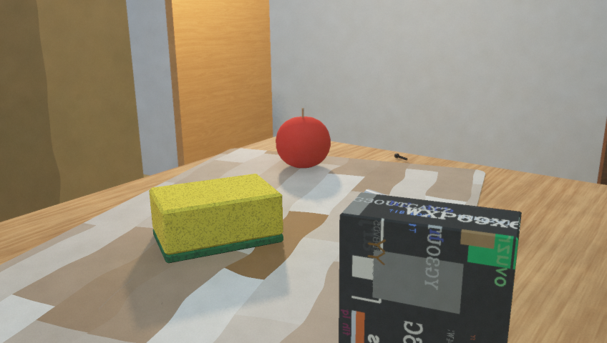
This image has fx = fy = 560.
| real distance the sponge seen at (215, 216) to the surface at (194, 211) | 16 millimetres. |
| the surface at (194, 211) depth (from camera) | 392 millimetres. |
| camera range gap the sponge seen at (215, 216) over the surface at (365, 207) | 154 millimetres. |
| the surface at (315, 15) behind the surface at (187, 77) (depth) | 1037 millimetres. |
| the surface at (173, 173) vs the surface at (225, 181) farther | The surface at (173, 173). |
| the surface at (187, 77) / the surface at (225, 181) distance | 1457 millimetres. |
| measured depth of the surface at (423, 285) | 233 millimetres. |
| Distance (the surface at (423, 285), the surface at (365, 207)) | 41 millimetres. |
